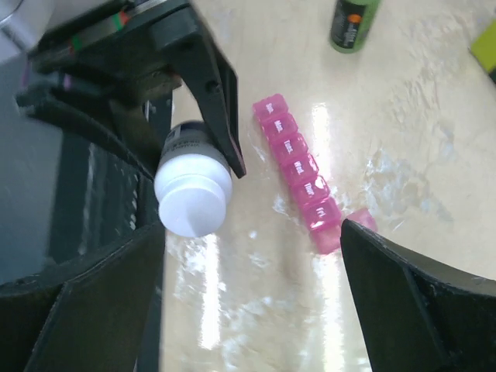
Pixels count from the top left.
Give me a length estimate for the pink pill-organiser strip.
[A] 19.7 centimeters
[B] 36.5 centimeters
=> A
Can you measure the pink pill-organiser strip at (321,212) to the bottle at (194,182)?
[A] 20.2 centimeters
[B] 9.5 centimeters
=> A
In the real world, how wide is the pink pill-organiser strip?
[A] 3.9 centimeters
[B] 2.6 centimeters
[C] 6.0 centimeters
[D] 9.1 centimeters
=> A
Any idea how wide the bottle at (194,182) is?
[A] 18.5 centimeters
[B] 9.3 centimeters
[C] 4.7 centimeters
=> C
